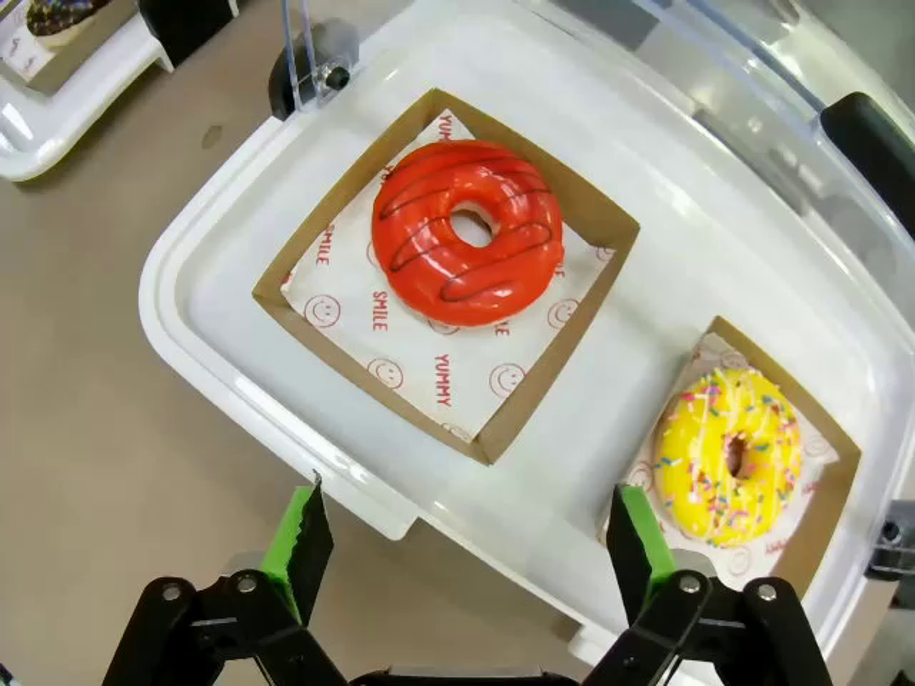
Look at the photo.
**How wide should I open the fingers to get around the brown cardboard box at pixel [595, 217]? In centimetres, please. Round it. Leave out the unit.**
14

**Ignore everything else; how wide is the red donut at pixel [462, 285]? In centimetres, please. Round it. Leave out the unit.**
9

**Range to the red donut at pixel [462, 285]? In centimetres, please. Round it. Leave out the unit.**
23

